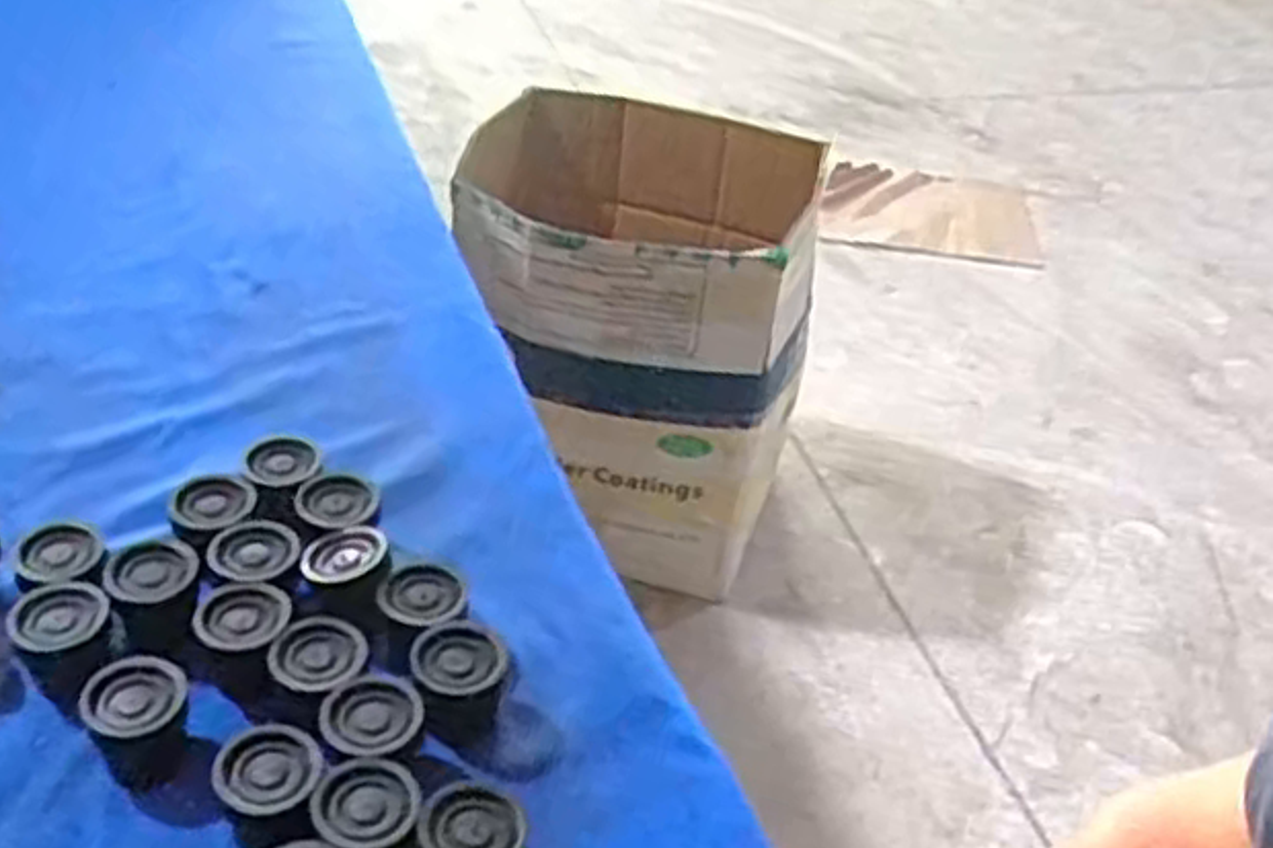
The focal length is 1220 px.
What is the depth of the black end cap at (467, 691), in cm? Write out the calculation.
Edges: (460, 619), (460, 747)
Actual size: about 4.8 cm
Size in pixels = 747 - 619 = 128 px
Distance = focal length * actual size / size in pixels = 1220 * 4.8 / 128 = 45.8 cm
